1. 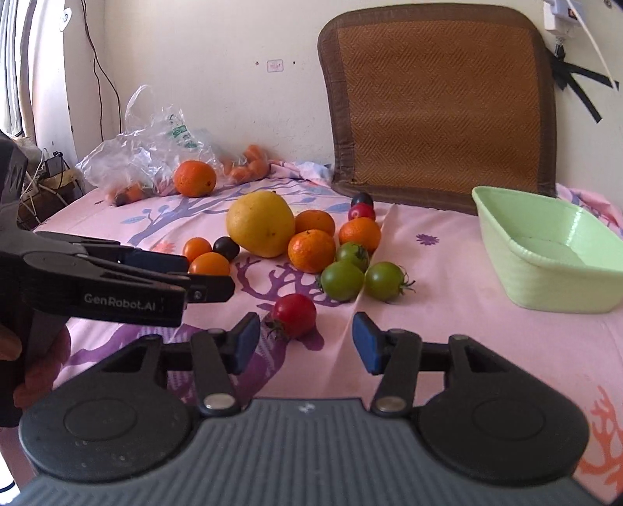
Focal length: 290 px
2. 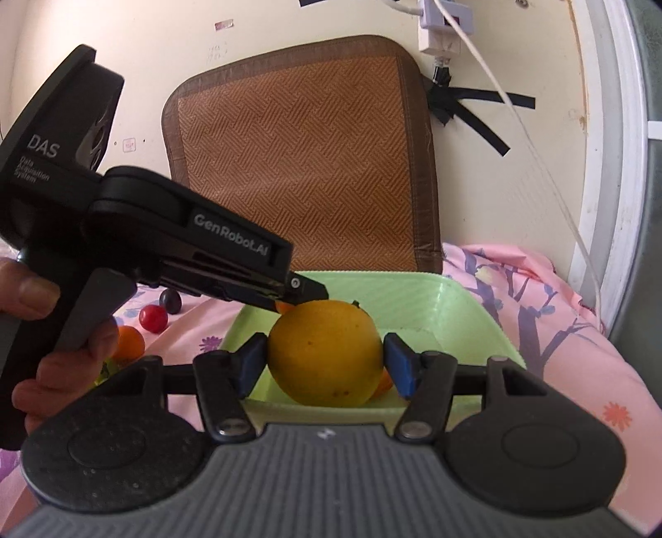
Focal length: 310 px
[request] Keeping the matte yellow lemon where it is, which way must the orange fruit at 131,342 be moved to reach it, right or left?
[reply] Right.
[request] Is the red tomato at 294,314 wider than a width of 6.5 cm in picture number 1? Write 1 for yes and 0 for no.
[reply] 0
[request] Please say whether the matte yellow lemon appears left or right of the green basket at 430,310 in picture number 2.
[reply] Left.
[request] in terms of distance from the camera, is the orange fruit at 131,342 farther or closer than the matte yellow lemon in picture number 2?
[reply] Farther.
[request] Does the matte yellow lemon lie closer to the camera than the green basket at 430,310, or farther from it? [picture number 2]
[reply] Closer.
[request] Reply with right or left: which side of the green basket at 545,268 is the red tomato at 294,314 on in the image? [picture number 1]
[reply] Left.
